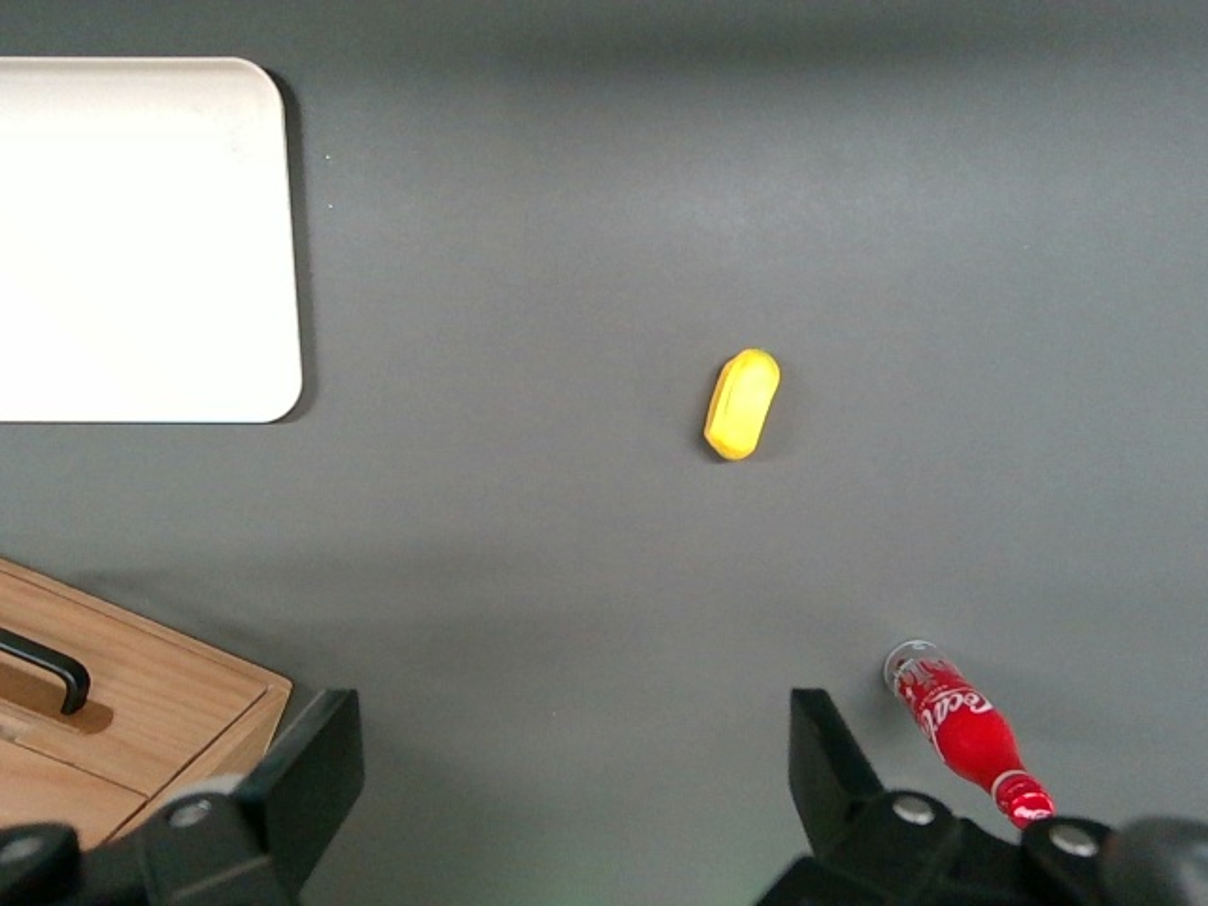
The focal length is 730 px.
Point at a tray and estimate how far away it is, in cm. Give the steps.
Pixel: (142, 234)
Opposite edges: (151, 59), (151, 421)
Span in pixels = 421 - 59 = 362 px
Real span ≈ 26.9 cm
Depth = focal length × real span / span in pixels = 730 × 26.9 / 362 = 54.2 cm
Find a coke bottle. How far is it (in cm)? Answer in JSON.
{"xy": [963, 725], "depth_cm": 48.4}
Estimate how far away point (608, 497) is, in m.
0.584
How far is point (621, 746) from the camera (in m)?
0.622
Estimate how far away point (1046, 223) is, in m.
0.548
